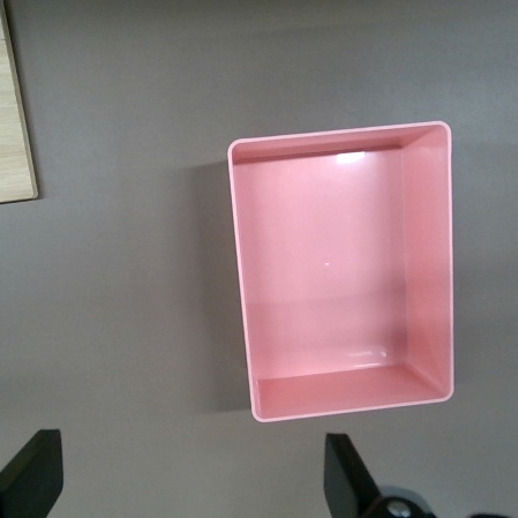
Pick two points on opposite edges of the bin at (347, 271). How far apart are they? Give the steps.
Actual size ≈ 25.6 cm
Edge pixels: (240, 282), (451, 262)
Apparent size = √((451 − 240)² + (282 − 262)²) = 212 px
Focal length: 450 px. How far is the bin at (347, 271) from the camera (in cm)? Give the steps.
Depth = focal length × actual size / apparent size = 450 × 25.6 / 212 = 54.3 cm
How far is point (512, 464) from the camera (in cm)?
65.4
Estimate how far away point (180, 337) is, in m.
0.604
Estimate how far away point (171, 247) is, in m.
0.583
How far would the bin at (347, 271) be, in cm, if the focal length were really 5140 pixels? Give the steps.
Depth = focal length × actual size / apparent size = 5140 × 25.6 / 212 = 620.7 cm
